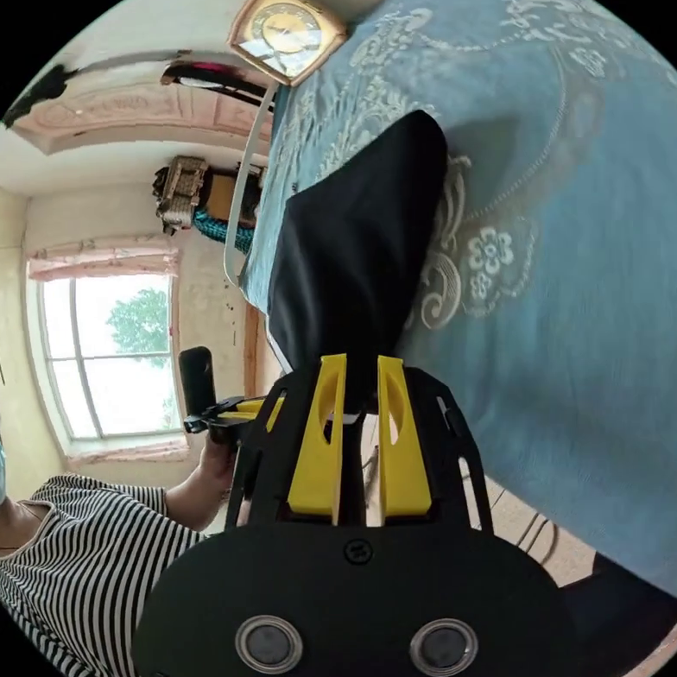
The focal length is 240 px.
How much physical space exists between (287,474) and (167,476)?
4891mm

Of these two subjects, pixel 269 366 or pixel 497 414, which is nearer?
pixel 497 414

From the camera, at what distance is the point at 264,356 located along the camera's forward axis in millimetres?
3255

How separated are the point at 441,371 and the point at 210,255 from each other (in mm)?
3526

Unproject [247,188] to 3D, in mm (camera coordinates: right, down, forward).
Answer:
(-953, -1550, 2184)

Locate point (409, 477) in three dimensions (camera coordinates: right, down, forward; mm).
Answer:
(21, 40, 62)

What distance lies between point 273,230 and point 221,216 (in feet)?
6.756

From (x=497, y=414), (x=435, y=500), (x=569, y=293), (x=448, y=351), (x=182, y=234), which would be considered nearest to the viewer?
(x=435, y=500)

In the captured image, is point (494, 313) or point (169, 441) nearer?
point (494, 313)

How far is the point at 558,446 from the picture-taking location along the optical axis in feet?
0.344

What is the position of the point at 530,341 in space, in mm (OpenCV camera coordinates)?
(129, -1, 132)

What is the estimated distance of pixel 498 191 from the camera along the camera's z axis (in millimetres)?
167

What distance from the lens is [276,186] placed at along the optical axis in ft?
2.412

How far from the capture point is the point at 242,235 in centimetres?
243.8

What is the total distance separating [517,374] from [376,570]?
0.158 m

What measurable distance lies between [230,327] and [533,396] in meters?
3.702

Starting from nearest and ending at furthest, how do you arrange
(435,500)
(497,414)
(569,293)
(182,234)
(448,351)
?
(435,500) < (569,293) < (497,414) < (448,351) < (182,234)

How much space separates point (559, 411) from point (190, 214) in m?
2.769

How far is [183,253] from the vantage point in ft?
9.063

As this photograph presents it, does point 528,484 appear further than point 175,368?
No

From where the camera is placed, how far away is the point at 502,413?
5.73 inches

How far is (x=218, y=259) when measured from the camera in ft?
10.018

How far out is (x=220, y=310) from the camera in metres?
3.277
